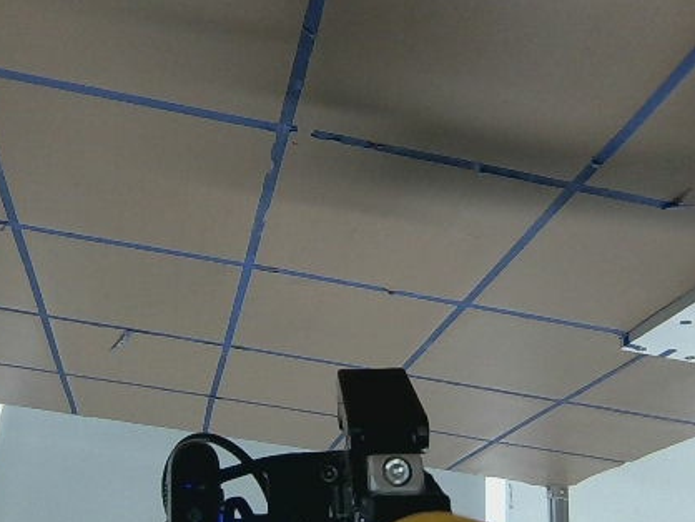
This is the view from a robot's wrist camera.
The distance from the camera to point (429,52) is 52 cm.
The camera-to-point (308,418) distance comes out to 128 cm.
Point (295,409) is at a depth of 124 cm.
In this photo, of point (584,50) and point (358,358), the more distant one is point (358,358).
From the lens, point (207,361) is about 108 cm away.
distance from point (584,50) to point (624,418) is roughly 78 cm
